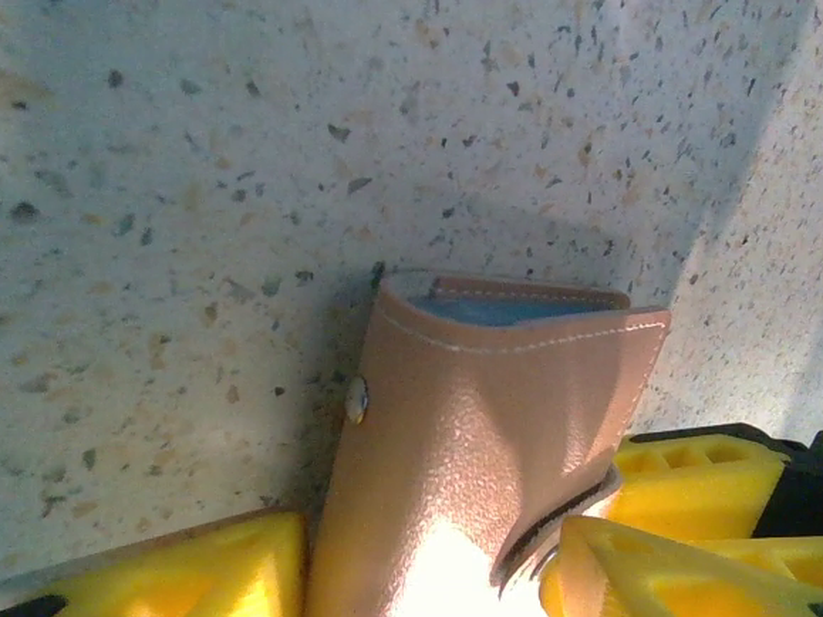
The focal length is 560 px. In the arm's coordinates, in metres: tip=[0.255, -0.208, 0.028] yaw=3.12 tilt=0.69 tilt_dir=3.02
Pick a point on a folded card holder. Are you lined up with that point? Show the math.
Folded card holder: at (469, 428)
Going straight down, the gripper lands at: (433, 543)
Offset right in the image ≈ 0.001 m
Offset up in the image ≈ 0.028 m
Image right, in the arm's axes = (cos(yaw), sin(yaw)) = (cos(3.12), sin(3.12)) = (-1.000, 0.022)
Image up, in the arm's axes = (-sin(yaw), cos(yaw)) = (-0.022, -1.000)
Move = offset right · image right + offset up · image up = 0.001 · (-1.000, 0.022) + 0.028 · (-0.022, -1.000) = (-0.002, -0.028) m
Target = tip + move = (0.255, -0.208) + (-0.002, -0.028) = (0.253, -0.236) m
Distance to move = √((-0.002)² + (-0.028)²) = 0.028 m
Lined up (within 0.02 m)? 0.028 ≥ 0.02, so no
